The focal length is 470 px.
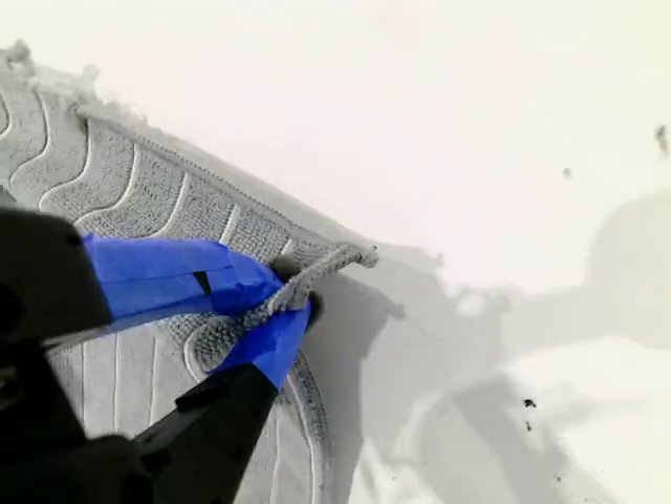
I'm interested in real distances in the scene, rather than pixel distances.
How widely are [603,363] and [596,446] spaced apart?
0.032m

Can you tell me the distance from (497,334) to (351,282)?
0.055 m

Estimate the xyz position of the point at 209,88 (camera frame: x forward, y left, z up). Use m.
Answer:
(0.184, 0.051, 0.063)

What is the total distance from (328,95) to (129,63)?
0.094 m

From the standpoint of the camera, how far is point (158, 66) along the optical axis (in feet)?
0.629

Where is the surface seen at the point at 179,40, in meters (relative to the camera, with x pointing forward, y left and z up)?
(0.183, 0.061, 0.081)

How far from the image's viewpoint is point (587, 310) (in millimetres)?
148

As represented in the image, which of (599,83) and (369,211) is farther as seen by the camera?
(369,211)

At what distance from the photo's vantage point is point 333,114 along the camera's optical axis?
0.540 ft

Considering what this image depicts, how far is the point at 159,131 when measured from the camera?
0.202 m

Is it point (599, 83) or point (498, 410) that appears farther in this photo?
point (498, 410)

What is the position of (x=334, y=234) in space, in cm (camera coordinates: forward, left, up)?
(17.8, 0.2, 0.6)

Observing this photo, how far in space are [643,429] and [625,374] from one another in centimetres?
2.0

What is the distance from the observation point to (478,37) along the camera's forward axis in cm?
13.7

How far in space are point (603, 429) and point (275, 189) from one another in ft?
0.467

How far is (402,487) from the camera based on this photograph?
0.201m

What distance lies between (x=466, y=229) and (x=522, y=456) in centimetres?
8.7

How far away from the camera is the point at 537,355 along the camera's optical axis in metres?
0.159

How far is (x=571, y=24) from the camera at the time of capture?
4.98 inches

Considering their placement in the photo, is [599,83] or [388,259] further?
[388,259]

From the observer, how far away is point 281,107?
0.173 meters
